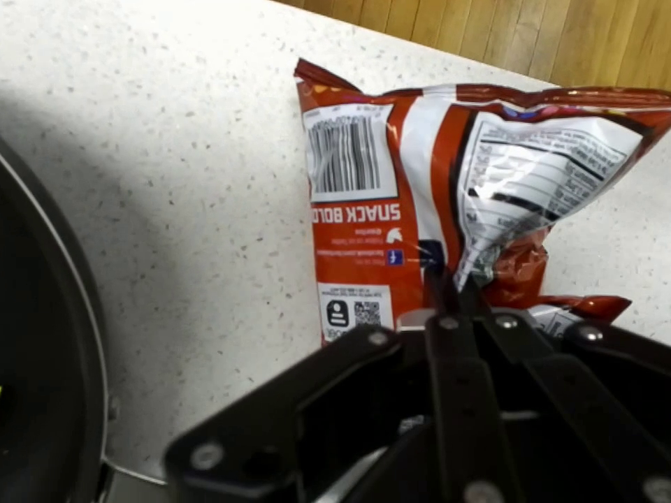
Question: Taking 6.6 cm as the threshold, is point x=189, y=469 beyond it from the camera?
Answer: Yes

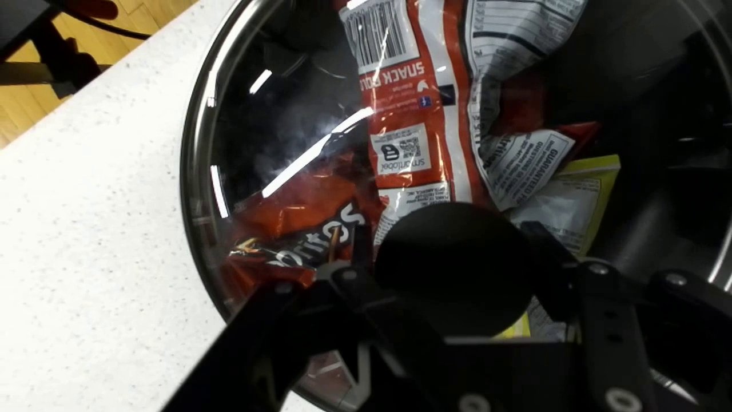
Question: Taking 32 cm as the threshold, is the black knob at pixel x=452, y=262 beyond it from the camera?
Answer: No

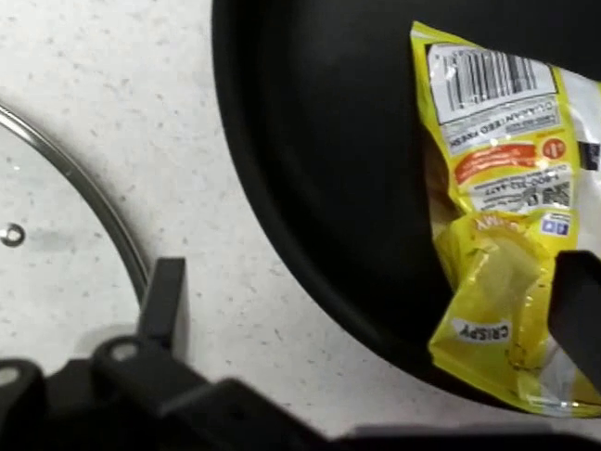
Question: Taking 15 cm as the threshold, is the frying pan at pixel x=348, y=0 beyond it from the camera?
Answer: Yes

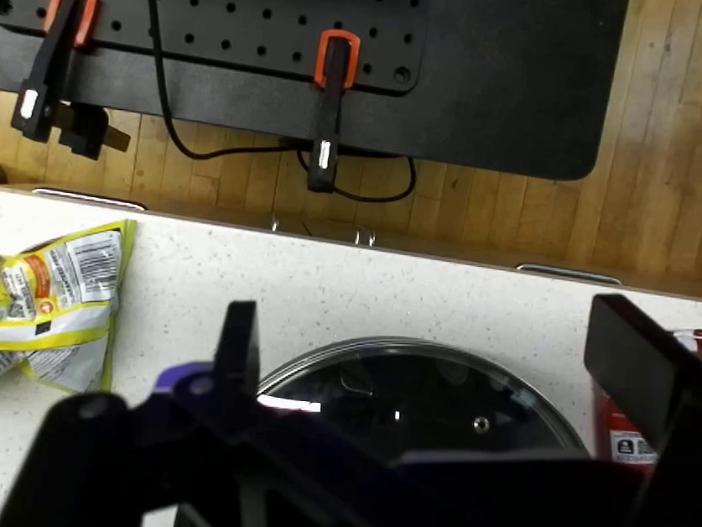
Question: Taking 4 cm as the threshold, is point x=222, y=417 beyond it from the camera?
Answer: Yes

